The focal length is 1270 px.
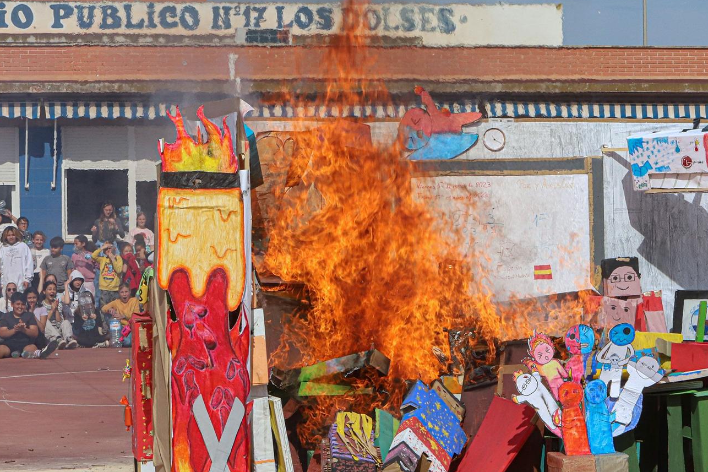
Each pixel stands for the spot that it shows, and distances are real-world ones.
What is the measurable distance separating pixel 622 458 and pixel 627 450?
28 cm

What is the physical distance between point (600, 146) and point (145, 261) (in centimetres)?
1219

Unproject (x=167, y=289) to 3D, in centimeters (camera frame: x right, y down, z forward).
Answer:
(-140, 40, 957)

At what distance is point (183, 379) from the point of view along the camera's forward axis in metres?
9.51

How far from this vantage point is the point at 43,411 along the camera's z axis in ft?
50.5

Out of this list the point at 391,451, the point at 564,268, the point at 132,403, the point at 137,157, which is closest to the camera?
the point at 391,451

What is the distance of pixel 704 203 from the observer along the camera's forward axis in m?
13.8

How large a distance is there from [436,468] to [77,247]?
53.4 ft

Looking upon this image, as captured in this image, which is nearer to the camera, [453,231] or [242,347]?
[242,347]

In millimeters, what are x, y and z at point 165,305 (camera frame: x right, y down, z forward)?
(-1419, 523, 9621)

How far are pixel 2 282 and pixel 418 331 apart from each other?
14.8 metres

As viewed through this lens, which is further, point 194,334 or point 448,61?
point 448,61

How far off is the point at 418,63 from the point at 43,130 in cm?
793

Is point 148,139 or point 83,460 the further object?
point 148,139

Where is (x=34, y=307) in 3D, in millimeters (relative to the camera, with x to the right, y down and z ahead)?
(-5712, 1281, 22954)

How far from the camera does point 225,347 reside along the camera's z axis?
9663 mm

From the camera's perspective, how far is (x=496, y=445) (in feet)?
32.2

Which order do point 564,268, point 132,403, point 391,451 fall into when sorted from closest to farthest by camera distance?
point 391,451 → point 132,403 → point 564,268

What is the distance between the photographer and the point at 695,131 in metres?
13.4

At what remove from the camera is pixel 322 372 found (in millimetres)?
10162

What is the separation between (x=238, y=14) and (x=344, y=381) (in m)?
22.3

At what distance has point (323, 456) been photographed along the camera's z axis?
9.56 m

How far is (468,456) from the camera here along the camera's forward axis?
991cm
